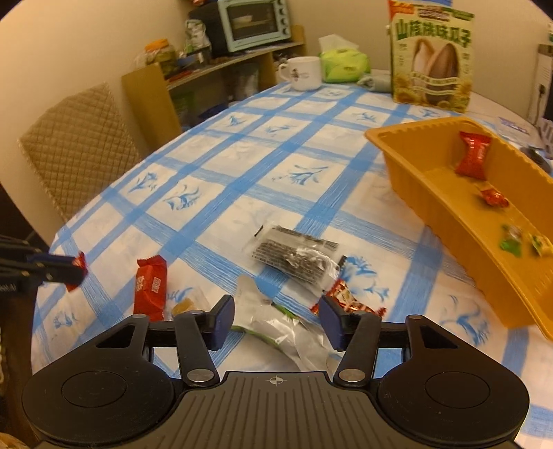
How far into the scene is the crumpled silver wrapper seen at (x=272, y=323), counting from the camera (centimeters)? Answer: around 17.8 cm
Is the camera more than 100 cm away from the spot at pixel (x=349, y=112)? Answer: no
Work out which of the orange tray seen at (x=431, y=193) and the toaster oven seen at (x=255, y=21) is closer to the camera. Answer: the orange tray
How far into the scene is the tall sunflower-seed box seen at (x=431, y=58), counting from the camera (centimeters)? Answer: around 36.5 cm
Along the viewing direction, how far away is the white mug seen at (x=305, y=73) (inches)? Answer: around 21.1 in
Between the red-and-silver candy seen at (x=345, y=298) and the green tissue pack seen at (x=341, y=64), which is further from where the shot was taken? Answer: the green tissue pack
